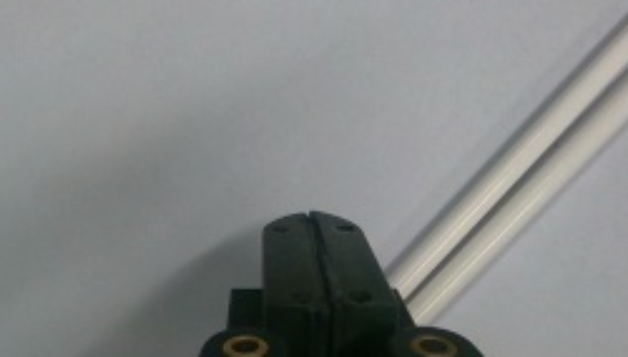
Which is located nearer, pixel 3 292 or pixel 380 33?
pixel 3 292

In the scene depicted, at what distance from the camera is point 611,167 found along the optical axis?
14.2 centimetres

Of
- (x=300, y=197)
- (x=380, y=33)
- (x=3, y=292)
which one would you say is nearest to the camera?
(x=3, y=292)

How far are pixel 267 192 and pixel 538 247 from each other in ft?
0.207

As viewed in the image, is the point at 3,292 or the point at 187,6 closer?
the point at 3,292

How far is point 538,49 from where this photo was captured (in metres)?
0.154

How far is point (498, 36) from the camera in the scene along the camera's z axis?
6.05 inches

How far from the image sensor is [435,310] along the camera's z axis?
11.7 cm

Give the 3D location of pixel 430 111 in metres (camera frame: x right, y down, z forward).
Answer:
(0.028, -0.016, 0.139)

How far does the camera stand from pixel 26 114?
120 millimetres

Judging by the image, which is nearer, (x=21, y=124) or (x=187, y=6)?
(x=21, y=124)

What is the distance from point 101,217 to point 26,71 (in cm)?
4.2

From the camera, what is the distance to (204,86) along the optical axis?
0.430 feet

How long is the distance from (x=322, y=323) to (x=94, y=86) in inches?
3.34

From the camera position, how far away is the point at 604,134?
0.479 ft

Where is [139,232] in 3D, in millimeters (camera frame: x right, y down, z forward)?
(-37, 11, 113)

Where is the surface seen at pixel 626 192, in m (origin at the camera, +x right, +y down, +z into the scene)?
(0.075, 0.004, 0.140)

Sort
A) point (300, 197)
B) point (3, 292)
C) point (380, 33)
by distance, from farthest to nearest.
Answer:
point (380, 33)
point (300, 197)
point (3, 292)

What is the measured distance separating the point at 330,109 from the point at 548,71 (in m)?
0.061

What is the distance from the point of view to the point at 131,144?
0.121m

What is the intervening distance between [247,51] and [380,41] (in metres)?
0.035

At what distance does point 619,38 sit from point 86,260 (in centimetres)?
15.0

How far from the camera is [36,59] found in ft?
0.413
